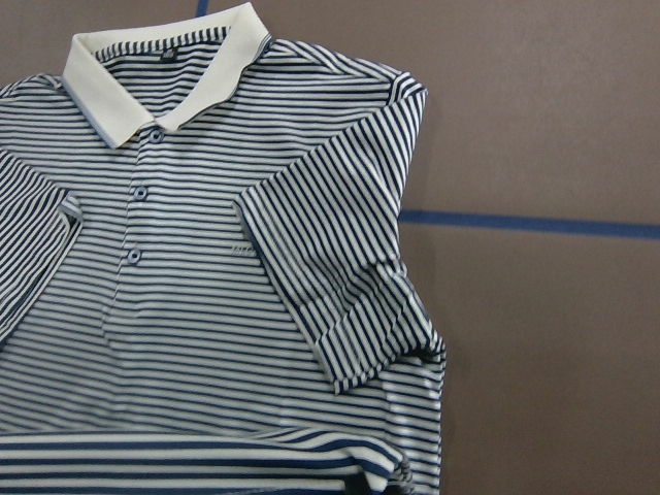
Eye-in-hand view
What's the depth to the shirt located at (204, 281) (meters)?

0.354m

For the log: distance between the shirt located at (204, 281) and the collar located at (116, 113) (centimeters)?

16.7cm

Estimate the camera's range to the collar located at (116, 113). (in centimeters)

39.7cm

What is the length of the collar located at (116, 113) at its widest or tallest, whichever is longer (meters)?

0.160m

